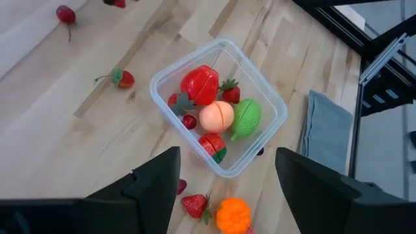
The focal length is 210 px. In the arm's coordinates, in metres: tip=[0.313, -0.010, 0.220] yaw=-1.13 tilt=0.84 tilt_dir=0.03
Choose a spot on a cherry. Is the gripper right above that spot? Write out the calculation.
Cherry: pixel (65, 15)
Where the gripper would land: (154, 189)
Offset right in the image ~ -0.157 m
Offset up in the image ~ 0.233 m
Image right, in the arm's axes = (cos(yaw), sin(yaw)) = (cos(-1.13), sin(-1.13)) = (0.427, -0.904)
Image up, in the arm's axes = (-sin(yaw), cos(yaw)) = (0.904, 0.427)
Move = offset right * image right + offset up * image up = -0.157 * (0.427, -0.904) + 0.233 * (0.904, 0.427) = (0.144, 0.241) m
New position = tip + move = (0.313, -0.010) + (0.144, 0.241) = (0.457, 0.231) m
Distance to move = sqrt(0.144**2 + 0.241**2) = 0.281 m
Lined up (within 0.02 m)? 0.281 >= 0.02, so no
